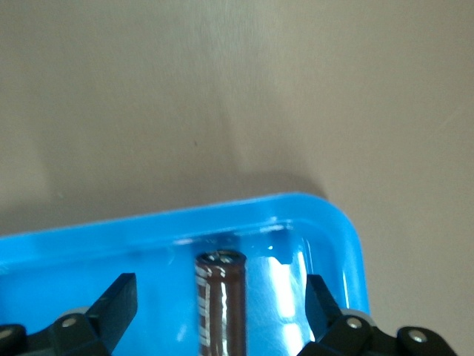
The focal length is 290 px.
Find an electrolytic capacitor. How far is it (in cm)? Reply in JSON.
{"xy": [220, 303], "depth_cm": 15.2}
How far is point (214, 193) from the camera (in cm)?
17.8
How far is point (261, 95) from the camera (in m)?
0.175
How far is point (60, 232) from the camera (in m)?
0.144
